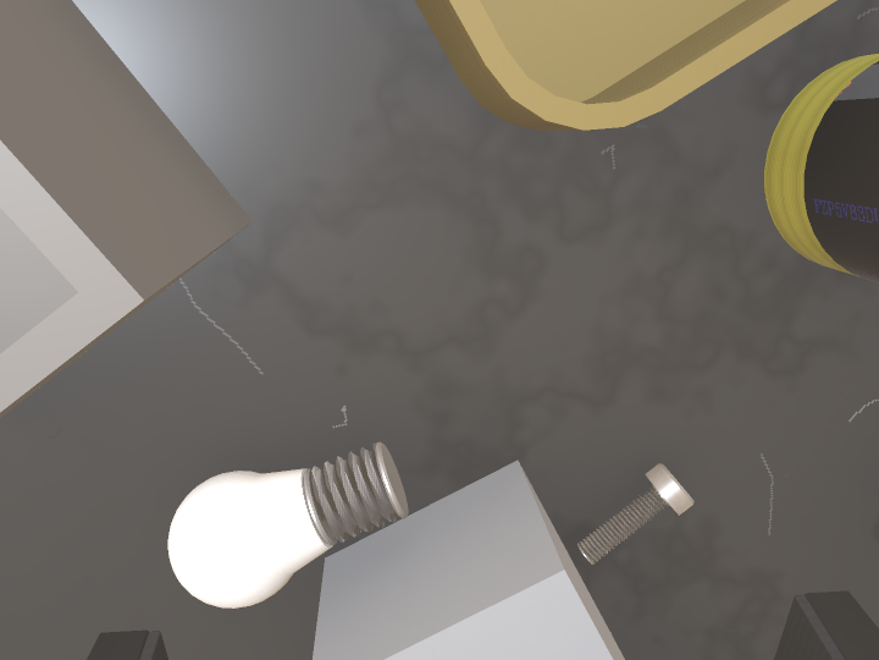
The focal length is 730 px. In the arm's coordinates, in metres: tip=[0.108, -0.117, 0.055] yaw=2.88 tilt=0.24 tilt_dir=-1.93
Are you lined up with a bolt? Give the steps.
Bolt: pixel (637, 513)
Going straight down, the gripper lands at: (446, 465)
Offset right in the picture ≈ 0.042 m
Offset up in the picture ≈ -0.010 m
Picture right, in the arm's axes = (cos(yaw), sin(yaw)) = (cos(2.88), sin(2.88)) = (-0.966, 0.259)
Picture up, in the arm's axes = (-sin(yaw), cos(yaw)) = (-0.259, -0.966)
Move = offset right × picture right + offset up × picture up = 0.042 × (-0.966, 0.259) + (-0.010) × (-0.259, -0.966) = (-0.038, 0.021) m
Target = tip + move = (0.108, -0.117) + (-0.038, 0.021) = (0.070, -0.096) m
Length of the move = √((-0.038)² + 0.021²) = 0.043 m
Lined up (within 0.02 m)? 0.043 ≥ 0.02, so no
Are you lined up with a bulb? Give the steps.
Bulb: pixel (277, 523)
Going straight down, the gripper lands at: (446, 465)
Offset right in the picture ≈ -0.034 m
Offset up in the picture ≈ 0.001 m
Picture right, in the arm's axes = (cos(yaw), sin(yaw)) = (cos(2.88), sin(2.88)) = (-0.966, 0.259)
Picture up, in the arm's axes = (-sin(yaw), cos(yaw)) = (-0.259, -0.966)
Move = offset right × picture right + offset up × picture up = -0.034 × (-0.966, 0.259) + 0.001 × (-0.259, -0.966) = (0.033, -0.010) m
Target = tip + move = (0.108, -0.117) + (0.033, -0.010) = (0.141, -0.127) m
Length of the move = √(0.033² + (-0.010)²) = 0.034 m
Lined up (within 0.02 m)? 0.034 ≥ 0.02, so no
